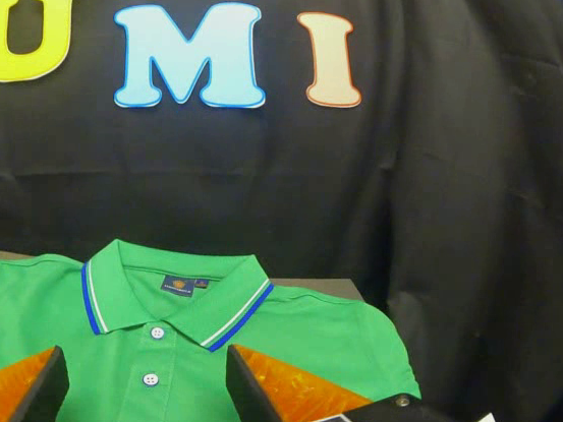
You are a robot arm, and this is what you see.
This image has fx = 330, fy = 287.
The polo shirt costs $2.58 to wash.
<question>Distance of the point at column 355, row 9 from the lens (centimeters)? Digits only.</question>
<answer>77.0</answer>
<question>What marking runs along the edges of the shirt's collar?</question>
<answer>Blue and white stripes run along the edges of the collar.</answer>
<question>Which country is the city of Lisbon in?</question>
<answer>Portugal</answer>
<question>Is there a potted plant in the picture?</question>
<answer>No, there is no potted plant in the picture.</answer>
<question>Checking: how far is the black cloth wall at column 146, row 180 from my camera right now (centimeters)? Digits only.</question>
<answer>75.9</answer>
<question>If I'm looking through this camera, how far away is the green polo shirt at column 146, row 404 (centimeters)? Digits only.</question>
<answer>14.7</answer>
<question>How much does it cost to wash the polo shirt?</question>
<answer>$2.58</answer>
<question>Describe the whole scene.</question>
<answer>A green polo shirt is laid out in front of a black cloth backdrop. Colourful cut-out letters are fixed to the cloth above it, and the gripper's black and orange fingers show at the bottom.</answer>
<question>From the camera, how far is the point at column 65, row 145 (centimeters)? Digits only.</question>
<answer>66.1</answer>
